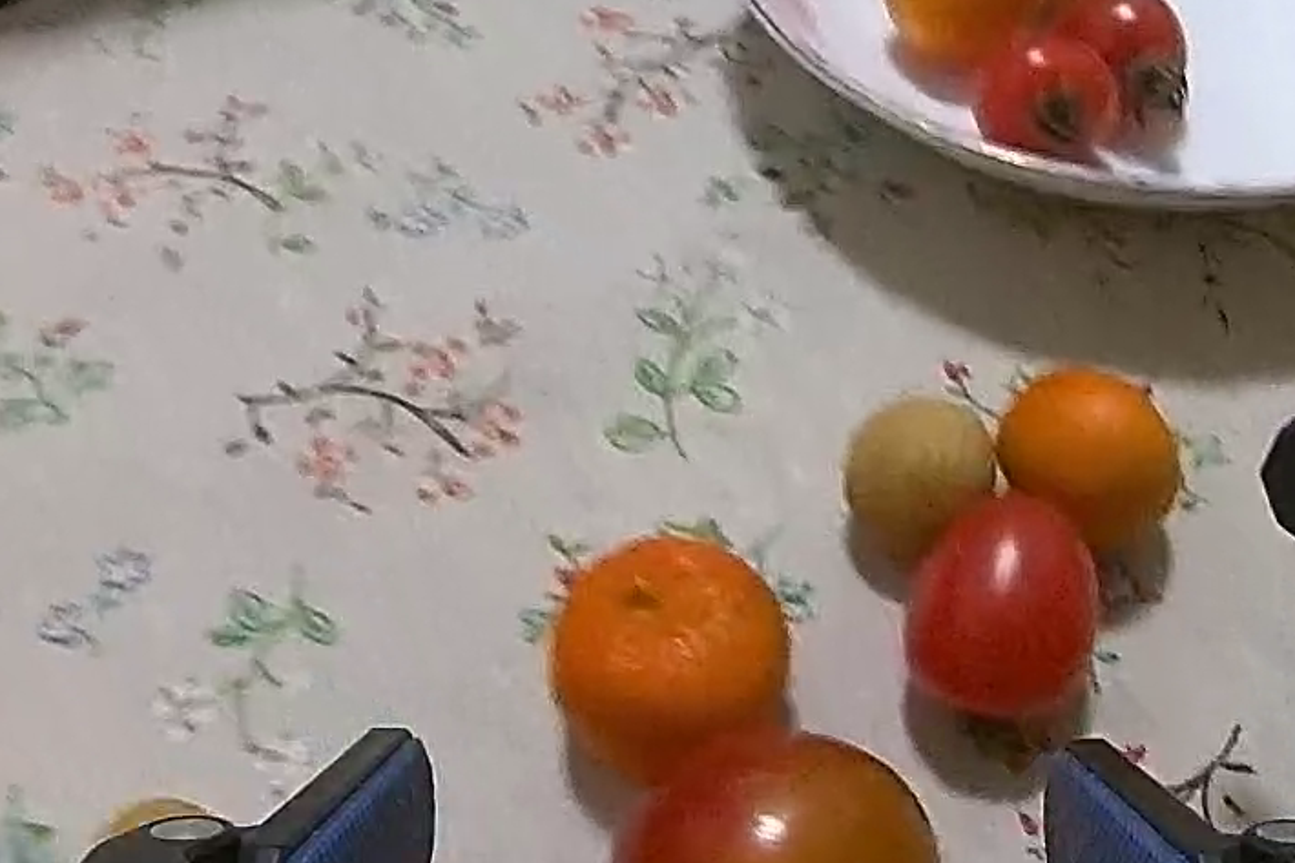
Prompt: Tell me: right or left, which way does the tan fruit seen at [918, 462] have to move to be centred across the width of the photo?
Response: left

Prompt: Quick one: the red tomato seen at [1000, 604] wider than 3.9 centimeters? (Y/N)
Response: N

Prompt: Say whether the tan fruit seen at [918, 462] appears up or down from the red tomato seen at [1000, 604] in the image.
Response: up

